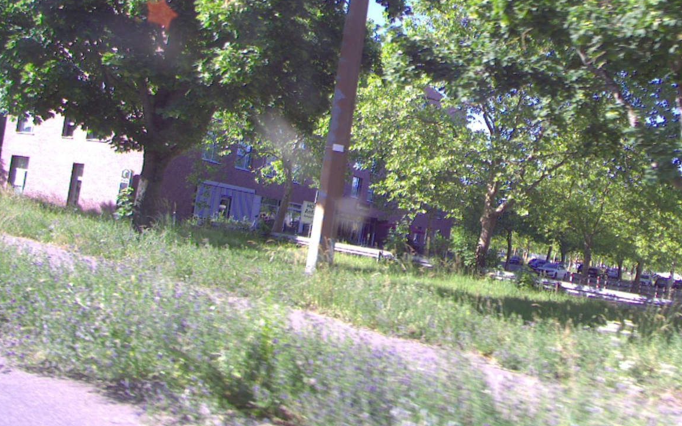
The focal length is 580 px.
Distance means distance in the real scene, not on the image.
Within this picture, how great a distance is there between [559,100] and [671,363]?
3.98m

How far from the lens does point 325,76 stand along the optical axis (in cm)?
1418

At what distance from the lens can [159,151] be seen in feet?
45.9

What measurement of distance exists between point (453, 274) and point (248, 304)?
13528mm

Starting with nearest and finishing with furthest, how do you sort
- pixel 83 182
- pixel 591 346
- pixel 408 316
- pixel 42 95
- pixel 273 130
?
pixel 591 346
pixel 408 316
pixel 42 95
pixel 273 130
pixel 83 182

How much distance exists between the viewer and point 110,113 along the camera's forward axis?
13537 millimetres

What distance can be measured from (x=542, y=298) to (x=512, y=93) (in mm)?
12282

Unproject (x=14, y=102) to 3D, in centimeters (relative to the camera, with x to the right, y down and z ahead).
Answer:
(-623, -206, 1222)

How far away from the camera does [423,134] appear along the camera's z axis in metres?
23.5

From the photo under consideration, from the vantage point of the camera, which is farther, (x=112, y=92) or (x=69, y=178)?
(x=69, y=178)

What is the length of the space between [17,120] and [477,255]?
50.7 ft

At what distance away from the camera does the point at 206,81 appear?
35.2 feet

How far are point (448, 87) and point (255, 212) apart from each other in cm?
4152

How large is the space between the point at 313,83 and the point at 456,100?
6150 mm

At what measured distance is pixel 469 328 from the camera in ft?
25.0

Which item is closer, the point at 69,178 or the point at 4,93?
the point at 4,93

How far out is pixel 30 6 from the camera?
445 inches

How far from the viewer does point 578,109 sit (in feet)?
31.9

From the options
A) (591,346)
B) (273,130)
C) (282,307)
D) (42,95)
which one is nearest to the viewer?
(591,346)

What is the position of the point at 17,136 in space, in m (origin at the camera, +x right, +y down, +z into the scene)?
(-23.15, -5.36, 45.92)

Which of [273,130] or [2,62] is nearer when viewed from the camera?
[2,62]

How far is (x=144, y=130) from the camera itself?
46.3 ft

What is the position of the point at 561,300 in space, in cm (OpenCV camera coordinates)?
(731, 278, 1840)
